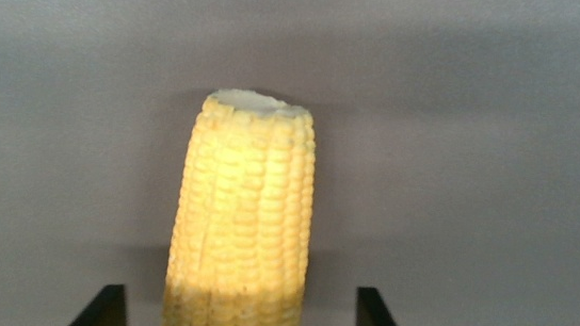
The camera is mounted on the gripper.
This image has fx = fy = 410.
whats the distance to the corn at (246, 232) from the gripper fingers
5.0cm.
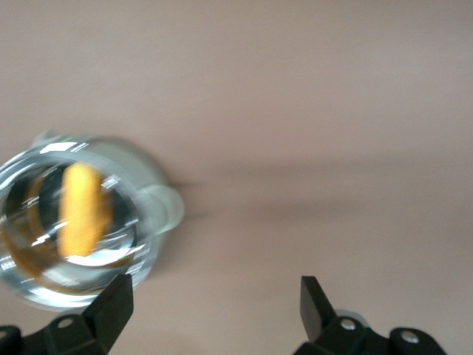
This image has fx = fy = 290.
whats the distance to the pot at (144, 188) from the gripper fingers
29.8cm.
